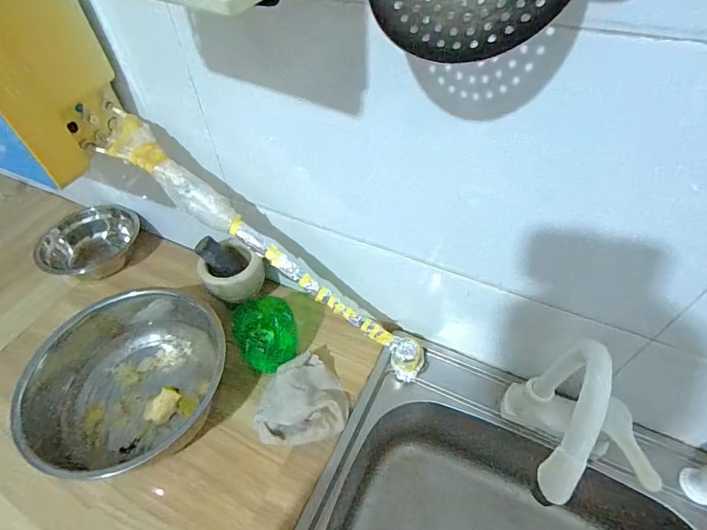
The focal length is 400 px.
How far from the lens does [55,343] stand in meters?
0.59

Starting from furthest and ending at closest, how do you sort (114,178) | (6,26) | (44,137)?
(114,178)
(44,137)
(6,26)

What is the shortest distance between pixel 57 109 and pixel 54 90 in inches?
0.90

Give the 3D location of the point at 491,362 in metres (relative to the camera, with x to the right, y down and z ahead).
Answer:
(0.213, 0.152, 0.630)

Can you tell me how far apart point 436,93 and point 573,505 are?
68.7 cm

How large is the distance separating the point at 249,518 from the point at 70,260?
654 mm

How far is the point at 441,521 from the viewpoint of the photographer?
2.215 ft

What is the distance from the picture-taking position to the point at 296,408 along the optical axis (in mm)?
571

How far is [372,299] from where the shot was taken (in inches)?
27.32

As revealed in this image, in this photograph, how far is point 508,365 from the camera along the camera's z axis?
2.013ft

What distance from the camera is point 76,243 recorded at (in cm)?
82.8

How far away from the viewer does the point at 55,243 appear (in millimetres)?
798

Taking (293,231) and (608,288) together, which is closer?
(608,288)

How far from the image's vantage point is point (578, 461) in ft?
1.09

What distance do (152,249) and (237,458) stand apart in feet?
1.66

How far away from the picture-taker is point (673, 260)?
1.302 ft

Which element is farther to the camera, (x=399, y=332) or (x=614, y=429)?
(x=399, y=332)

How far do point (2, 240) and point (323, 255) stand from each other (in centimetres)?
93.1

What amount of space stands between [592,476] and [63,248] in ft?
3.53

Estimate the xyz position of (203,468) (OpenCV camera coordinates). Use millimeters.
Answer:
(-217, 292, 562)

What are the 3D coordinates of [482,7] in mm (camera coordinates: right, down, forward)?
(84, -169, 265)

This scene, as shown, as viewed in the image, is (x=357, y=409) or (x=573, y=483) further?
(x=357, y=409)

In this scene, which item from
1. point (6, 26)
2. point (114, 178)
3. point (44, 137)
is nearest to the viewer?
point (6, 26)
